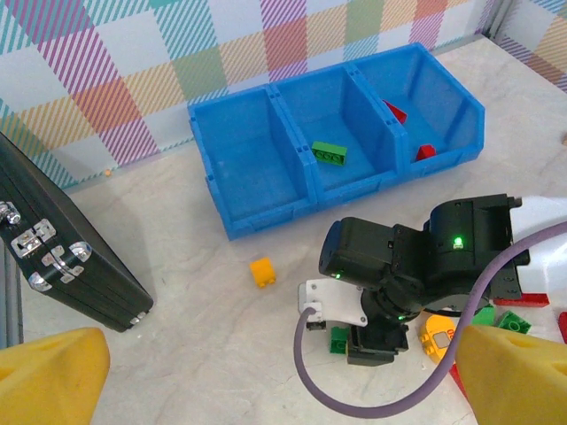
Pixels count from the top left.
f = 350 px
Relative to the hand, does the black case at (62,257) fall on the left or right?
Looks like left.
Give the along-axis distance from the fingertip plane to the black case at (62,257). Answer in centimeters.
22.8 cm more.
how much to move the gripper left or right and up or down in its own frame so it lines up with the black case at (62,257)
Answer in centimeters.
Move the gripper 22.0 cm to the left and 12.1 cm down.
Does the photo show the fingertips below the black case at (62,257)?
Yes.
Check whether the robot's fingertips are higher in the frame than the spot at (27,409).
Yes.
